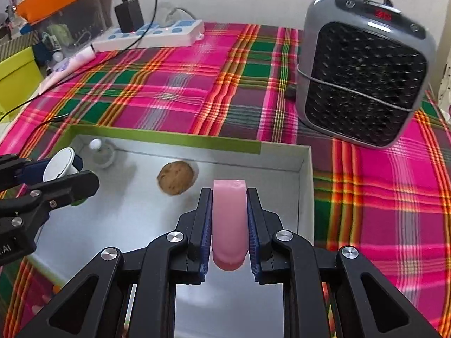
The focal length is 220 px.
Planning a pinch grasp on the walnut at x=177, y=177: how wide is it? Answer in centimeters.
3.2
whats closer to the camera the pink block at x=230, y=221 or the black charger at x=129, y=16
pink block
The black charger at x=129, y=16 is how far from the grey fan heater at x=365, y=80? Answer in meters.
0.412
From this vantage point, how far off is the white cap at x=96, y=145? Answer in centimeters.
17.4
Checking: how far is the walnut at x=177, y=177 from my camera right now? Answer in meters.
0.159
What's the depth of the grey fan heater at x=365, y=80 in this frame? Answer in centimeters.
13.7
